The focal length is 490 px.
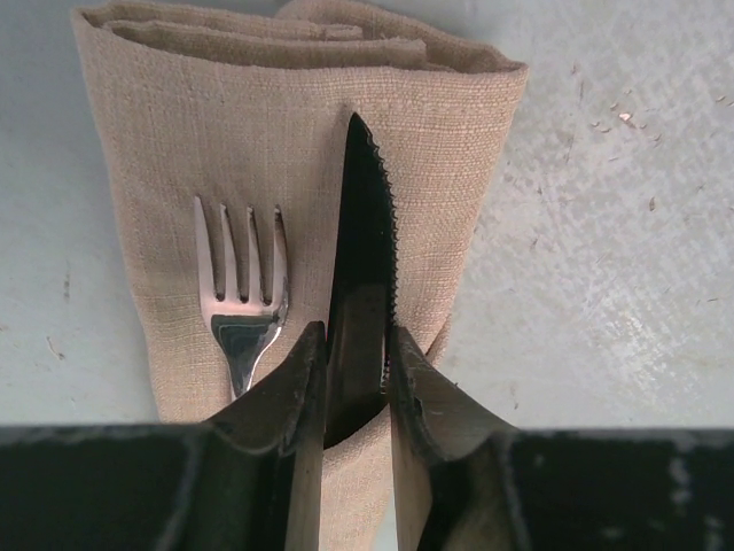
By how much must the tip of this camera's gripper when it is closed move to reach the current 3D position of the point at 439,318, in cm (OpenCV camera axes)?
(2.3, -0.5, 0.1)

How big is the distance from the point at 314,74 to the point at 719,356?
0.17 metres

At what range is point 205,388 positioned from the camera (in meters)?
0.17

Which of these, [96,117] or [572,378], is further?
[572,378]

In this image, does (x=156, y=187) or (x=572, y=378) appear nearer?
(x=156, y=187)

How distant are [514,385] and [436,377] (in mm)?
100

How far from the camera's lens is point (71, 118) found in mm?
136

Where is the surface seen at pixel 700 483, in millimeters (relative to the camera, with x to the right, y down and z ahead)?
(22, 14, 32)

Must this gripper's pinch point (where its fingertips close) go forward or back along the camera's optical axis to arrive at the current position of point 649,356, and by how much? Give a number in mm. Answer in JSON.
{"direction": "forward", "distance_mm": 30}

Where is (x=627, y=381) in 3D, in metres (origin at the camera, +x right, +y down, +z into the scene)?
(0.100, 0.041, 0.187)

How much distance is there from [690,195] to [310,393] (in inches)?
5.01

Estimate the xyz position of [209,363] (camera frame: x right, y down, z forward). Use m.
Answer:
(-0.052, 0.029, 0.164)

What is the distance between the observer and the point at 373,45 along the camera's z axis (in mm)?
113

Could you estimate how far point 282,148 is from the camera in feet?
0.39

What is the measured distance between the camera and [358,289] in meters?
0.14

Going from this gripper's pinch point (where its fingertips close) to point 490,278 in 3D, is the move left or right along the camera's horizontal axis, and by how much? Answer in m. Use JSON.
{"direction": "right", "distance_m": 0.041}

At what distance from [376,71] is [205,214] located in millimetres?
57

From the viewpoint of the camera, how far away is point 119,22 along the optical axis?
0.11 m

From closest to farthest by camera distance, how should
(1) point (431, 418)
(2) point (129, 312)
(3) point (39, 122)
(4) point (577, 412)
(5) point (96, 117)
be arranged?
1. (1) point (431, 418)
2. (5) point (96, 117)
3. (3) point (39, 122)
4. (2) point (129, 312)
5. (4) point (577, 412)

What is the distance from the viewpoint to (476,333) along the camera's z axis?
0.574 ft

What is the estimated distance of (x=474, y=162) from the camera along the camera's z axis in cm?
12.6

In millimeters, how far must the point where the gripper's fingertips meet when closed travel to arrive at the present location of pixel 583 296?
76

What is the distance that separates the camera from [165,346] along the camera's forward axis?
0.521ft

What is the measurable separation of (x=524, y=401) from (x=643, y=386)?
0.04 m

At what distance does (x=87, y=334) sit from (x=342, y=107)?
0.428 ft

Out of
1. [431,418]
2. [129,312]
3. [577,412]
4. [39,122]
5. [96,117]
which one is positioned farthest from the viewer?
[577,412]

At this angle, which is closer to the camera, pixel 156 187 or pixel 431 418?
pixel 431 418
